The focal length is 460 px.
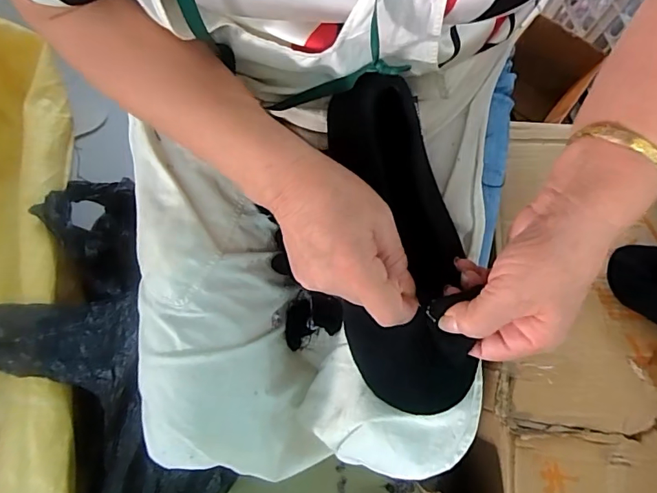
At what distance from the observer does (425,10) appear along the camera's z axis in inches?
9.58

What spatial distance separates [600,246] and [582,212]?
0.072 feet

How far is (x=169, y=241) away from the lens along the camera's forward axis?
1.217 feet

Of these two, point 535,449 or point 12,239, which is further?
point 12,239

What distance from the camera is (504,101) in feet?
1.45

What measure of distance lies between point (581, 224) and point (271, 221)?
0.789 feet

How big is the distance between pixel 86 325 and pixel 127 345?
0.175 feet

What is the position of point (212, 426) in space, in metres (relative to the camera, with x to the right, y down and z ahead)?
(-0.089, 0.137, 0.352)

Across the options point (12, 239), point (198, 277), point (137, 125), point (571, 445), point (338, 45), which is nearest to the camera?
point (338, 45)

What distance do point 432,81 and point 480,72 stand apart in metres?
0.06

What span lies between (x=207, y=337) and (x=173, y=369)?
0.04m

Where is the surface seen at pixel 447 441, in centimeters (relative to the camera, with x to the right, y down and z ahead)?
(8.7, 14.3, 33.8)

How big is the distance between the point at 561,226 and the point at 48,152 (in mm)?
610

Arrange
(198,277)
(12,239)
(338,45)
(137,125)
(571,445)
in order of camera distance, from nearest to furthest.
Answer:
(338,45) < (198,277) < (137,125) < (571,445) < (12,239)

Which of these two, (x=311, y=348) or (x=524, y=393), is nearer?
(x=311, y=348)

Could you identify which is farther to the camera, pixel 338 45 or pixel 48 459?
pixel 48 459

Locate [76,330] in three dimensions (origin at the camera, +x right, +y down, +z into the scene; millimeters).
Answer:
(-288, 97, 528)

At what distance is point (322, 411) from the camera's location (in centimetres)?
38.9

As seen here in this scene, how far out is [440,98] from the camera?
14.59 inches

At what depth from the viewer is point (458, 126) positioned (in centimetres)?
40.1

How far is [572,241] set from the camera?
26.0 centimetres

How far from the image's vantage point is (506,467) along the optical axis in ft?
1.66

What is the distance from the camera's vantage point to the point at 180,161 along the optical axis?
0.39m
